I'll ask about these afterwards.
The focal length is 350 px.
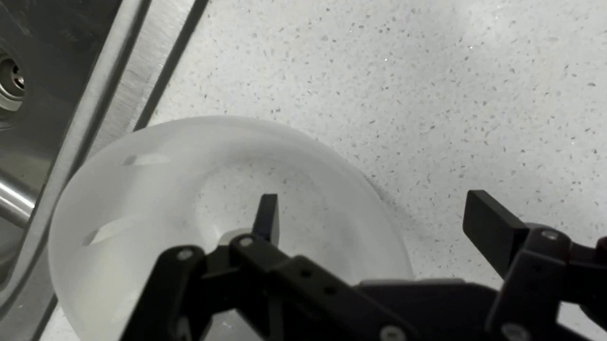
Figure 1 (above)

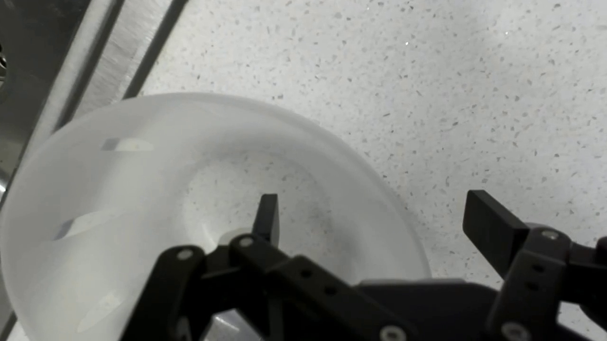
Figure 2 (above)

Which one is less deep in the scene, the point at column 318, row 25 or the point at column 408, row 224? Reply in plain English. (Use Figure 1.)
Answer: Should be the point at column 318, row 25.
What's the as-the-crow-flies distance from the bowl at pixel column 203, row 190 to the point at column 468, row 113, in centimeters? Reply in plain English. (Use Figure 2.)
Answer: approx 17.4 cm
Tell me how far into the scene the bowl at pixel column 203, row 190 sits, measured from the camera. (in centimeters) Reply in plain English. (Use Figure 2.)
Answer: 23.5 cm, roughly.
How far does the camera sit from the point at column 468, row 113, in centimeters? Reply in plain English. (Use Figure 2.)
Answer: I'd say 20.1 cm.
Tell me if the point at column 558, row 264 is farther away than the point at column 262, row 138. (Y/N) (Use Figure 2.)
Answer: N
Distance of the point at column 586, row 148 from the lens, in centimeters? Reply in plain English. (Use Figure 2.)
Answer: Roughly 20.0 cm from the viewpoint.
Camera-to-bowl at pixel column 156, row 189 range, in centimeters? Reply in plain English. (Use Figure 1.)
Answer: 23.9 cm or so.
